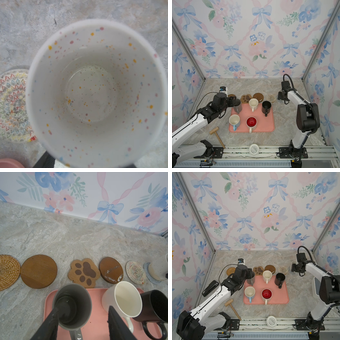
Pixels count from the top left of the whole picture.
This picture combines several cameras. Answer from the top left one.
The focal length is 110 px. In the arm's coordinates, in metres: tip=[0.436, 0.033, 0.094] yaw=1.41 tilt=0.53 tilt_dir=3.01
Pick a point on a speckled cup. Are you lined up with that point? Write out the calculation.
Speckled cup: pixel (96, 95)
Going straight down, the gripper lands at: (87, 129)
Offset right in the image ≈ 0.013 m
Offset up in the image ≈ 0.050 m
Image right, in the arm's axes = (cos(yaw), sin(yaw)) = (cos(1.41), sin(1.41)) = (0.160, 0.987)
Image up, in the arm's axes = (-sin(yaw), cos(yaw)) = (-0.987, 0.160)
Move = offset right × image right + offset up × image up = 0.013 × (0.160, 0.987) + 0.050 × (-0.987, 0.160) = (-0.047, 0.021) m
Goal = tip + move = (0.436, 0.033) + (-0.047, 0.021) = (0.389, 0.054) m
Distance to move = √((-0.047)² + 0.021²) = 0.051 m
Lined up (within 0.02 m)? 0.051 ≥ 0.02, so no
